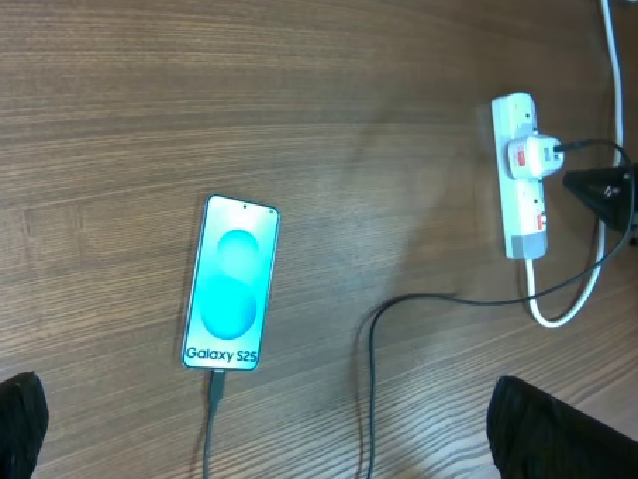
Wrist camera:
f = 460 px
Point (x=626, y=454) is at a depth of 7 cm.
Point (x=276, y=103) is at a depth of 42 cm.
Comparing point (x=382, y=237) and point (x=148, y=103), the more distant object is point (x=382, y=237).
Point (x=148, y=103) lies at a distance from point (x=195, y=133) of about 4 cm.
The distance from point (x=426, y=288) to point (x=276, y=103) is 26 cm.
